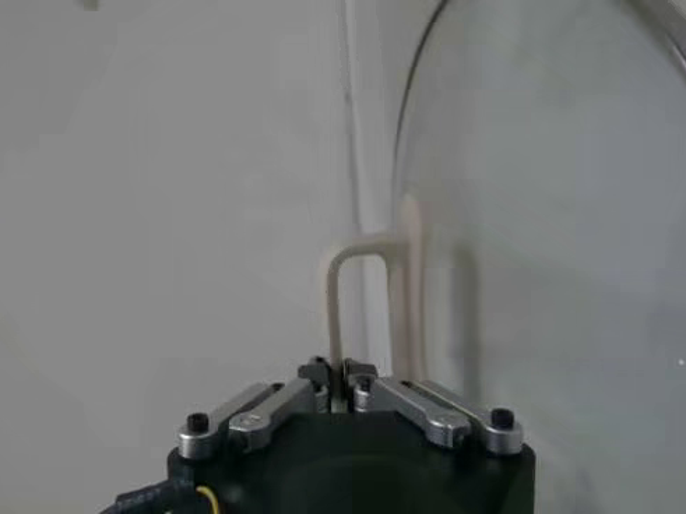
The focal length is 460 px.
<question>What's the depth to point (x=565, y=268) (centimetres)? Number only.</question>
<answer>15.9</answer>
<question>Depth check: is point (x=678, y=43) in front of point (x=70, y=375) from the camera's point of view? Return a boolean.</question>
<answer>true</answer>
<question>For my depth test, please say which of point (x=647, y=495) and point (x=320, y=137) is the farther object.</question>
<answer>point (x=320, y=137)</answer>
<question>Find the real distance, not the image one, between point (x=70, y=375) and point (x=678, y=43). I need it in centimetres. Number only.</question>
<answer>63.4</answer>
